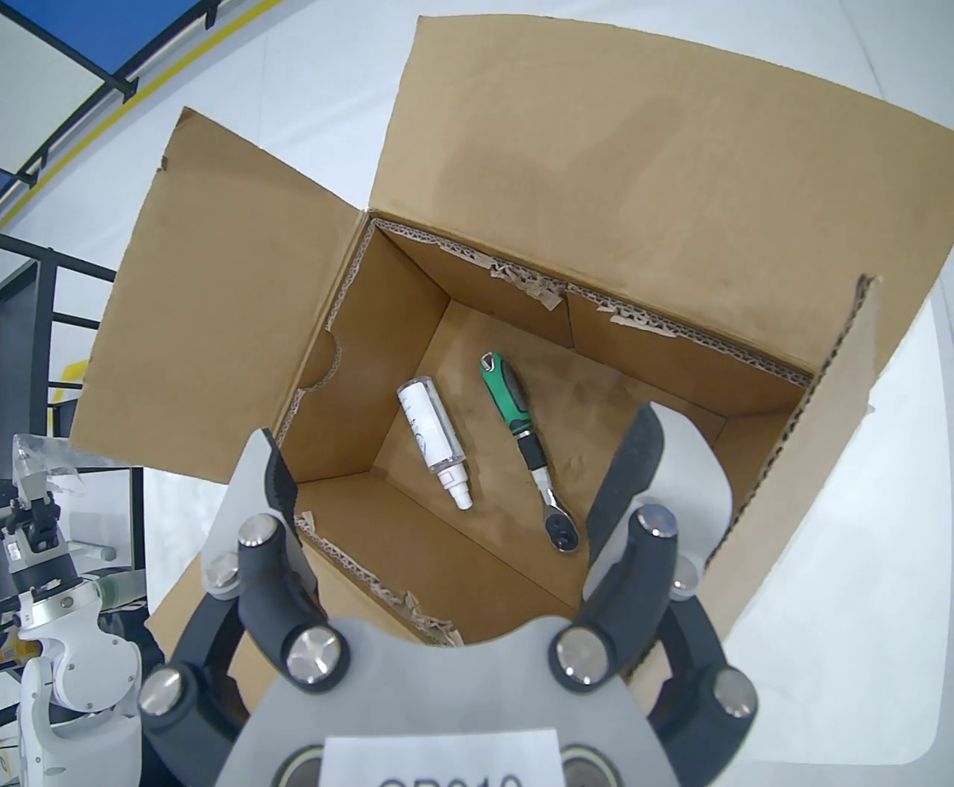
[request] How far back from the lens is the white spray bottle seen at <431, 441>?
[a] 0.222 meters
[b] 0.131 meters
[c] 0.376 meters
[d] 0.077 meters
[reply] c
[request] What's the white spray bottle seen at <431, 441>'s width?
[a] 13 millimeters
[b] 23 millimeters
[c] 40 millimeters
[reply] c
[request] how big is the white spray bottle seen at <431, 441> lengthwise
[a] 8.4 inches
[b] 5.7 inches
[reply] b
